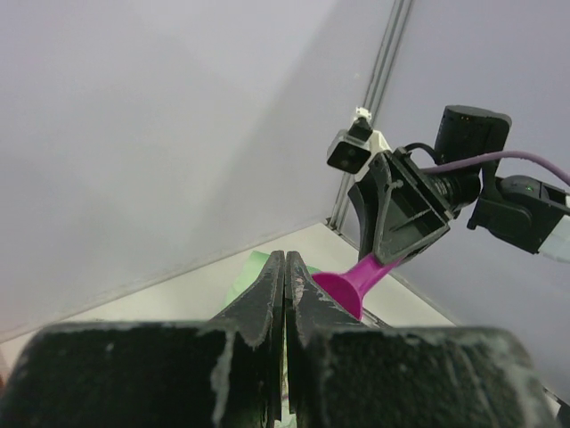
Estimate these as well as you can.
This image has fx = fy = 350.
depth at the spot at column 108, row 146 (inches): 21.5
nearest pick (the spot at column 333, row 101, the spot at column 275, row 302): spot at column 275, row 302
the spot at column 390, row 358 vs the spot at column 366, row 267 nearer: spot at column 390, row 358
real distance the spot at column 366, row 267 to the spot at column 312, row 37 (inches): 22.6
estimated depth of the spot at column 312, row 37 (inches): 27.4
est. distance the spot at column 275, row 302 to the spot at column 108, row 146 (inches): 21.8
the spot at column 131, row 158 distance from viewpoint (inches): 22.9
